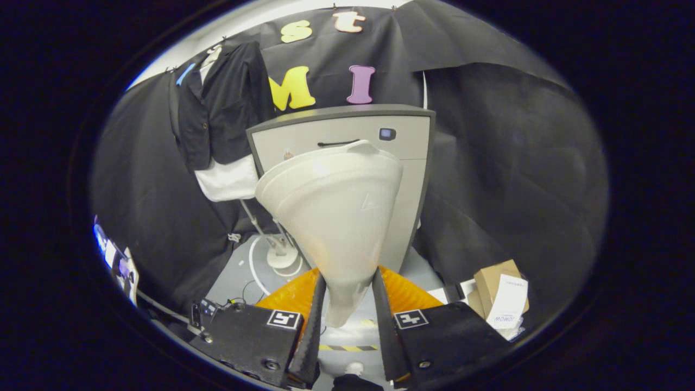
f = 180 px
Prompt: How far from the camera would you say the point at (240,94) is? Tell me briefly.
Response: The range from the camera to the point at (240,94) is 40.7 cm.

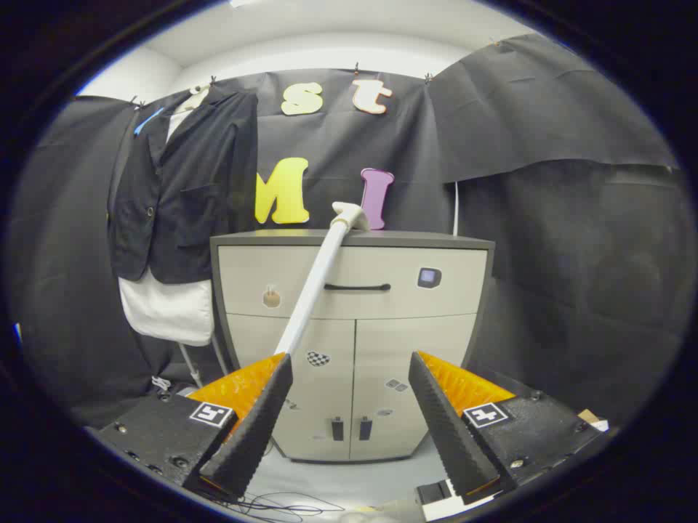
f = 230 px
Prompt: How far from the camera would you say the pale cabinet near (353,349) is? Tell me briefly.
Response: The range from the camera to the pale cabinet near (353,349) is 41.3 cm.

